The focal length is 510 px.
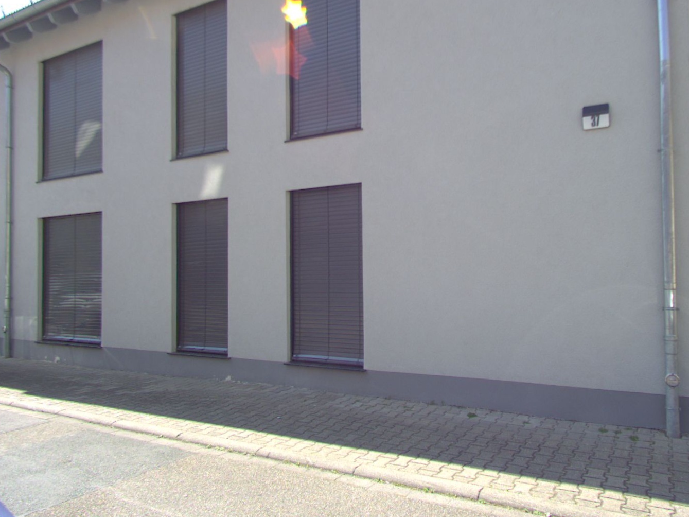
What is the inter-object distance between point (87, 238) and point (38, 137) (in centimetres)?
227

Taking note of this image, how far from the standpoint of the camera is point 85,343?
9.54 metres

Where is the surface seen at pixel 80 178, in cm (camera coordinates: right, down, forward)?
(-455, -135, 942)

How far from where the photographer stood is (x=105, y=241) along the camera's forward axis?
8.97 m

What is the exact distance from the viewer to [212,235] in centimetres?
780

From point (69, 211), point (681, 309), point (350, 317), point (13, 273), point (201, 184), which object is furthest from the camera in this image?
point (13, 273)

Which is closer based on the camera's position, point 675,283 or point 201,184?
point 675,283

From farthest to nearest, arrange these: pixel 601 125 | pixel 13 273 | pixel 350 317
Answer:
pixel 13 273 > pixel 350 317 > pixel 601 125

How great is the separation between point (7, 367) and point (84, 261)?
207 centimetres

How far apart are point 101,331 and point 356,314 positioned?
196 inches

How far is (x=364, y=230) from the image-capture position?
244 inches

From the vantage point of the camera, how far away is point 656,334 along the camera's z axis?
445 cm

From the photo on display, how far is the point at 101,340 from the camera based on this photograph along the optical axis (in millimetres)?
8911

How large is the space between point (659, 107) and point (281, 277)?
474cm

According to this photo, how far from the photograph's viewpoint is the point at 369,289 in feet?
20.2

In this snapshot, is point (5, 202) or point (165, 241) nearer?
point (165, 241)

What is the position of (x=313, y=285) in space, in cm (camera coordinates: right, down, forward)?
(-38, 34, 675)

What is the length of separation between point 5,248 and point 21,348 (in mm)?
1957

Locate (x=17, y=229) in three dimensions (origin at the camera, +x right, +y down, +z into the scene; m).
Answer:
(-6.16, -0.54, 10.44)

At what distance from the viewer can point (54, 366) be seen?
9.29 metres

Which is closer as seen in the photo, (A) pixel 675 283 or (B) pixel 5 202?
(A) pixel 675 283

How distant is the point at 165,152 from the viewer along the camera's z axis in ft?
27.0

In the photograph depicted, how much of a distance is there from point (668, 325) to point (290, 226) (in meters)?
4.54
